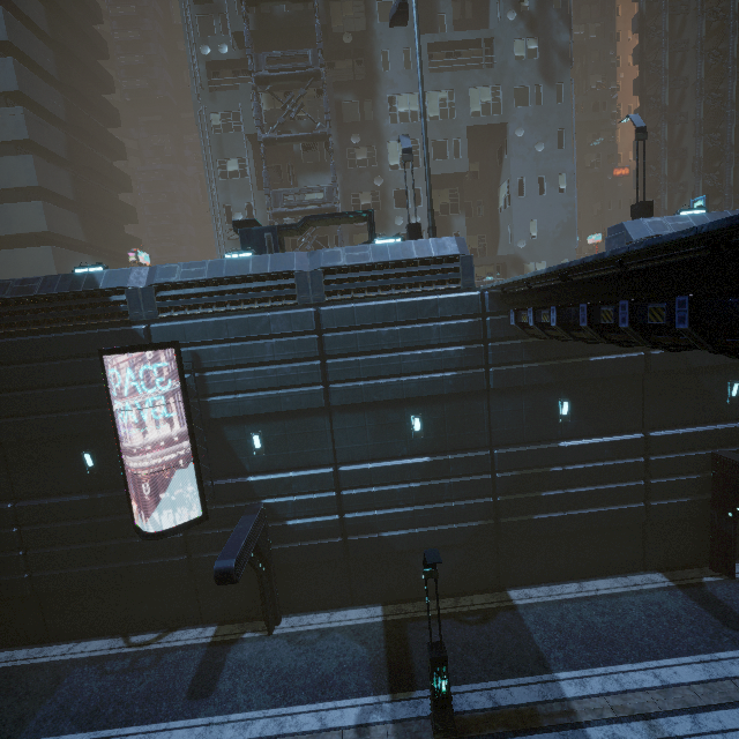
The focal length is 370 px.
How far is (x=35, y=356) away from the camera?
12945mm

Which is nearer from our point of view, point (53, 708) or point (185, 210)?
point (53, 708)

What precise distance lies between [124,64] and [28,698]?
2692 inches

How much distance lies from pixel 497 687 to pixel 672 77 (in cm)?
4800

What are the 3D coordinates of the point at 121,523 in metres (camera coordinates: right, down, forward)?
(-9.28, 5.78, 13.84)

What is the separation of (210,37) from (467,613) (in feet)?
118

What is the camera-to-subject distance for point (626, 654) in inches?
464

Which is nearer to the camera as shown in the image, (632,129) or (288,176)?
(288,176)

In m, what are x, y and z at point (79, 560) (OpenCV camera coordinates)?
(-10.98, 7.22, 13.97)

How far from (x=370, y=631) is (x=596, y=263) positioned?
559 inches

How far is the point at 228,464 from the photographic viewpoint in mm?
13930

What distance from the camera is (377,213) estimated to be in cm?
2642

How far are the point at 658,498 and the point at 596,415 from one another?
4264mm

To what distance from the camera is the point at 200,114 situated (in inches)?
1001

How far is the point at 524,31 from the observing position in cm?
2527

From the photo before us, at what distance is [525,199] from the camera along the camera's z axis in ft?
87.6

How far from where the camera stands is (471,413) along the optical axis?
14039 millimetres

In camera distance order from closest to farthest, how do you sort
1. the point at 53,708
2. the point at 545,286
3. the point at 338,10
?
1. the point at 545,286
2. the point at 53,708
3. the point at 338,10

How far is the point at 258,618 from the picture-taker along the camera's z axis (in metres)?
14.8

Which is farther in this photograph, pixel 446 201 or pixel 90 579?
pixel 446 201

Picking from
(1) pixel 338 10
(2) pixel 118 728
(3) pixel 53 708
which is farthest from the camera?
(1) pixel 338 10

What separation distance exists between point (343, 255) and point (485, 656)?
14.5 m

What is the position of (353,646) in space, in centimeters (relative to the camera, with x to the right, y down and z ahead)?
(-55, 979, 1308)
